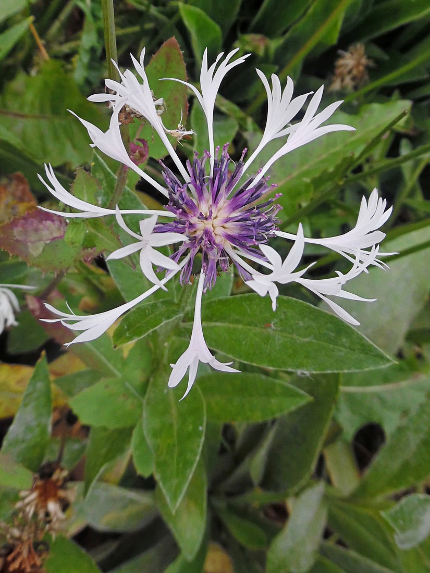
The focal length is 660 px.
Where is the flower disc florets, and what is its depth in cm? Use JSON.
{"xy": [218, 214], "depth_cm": 12.8}
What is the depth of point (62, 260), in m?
0.132
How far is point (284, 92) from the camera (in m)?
0.131
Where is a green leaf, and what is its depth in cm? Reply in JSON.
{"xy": [286, 336], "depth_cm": 13.5}
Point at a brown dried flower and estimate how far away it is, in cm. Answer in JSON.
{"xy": [47, 497], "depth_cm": 17.0}
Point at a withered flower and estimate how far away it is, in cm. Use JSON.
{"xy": [351, 69], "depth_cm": 22.4}
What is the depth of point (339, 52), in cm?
22.6
